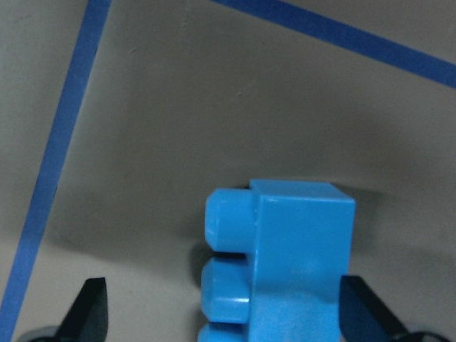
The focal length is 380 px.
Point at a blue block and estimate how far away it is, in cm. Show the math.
Pixel: (276, 294)
Edge pixels: (212, 259), (347, 266)
Span in the image = √((347 − 212)² + (266 − 259)²) = 135 px
Physical span ≈ 5.5 cm
Depth = focal length × physical span / span in the image = 380 × 5.5 / 135 = 15.5 cm
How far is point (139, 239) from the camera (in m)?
0.182
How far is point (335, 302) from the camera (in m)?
0.152
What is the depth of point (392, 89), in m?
0.174
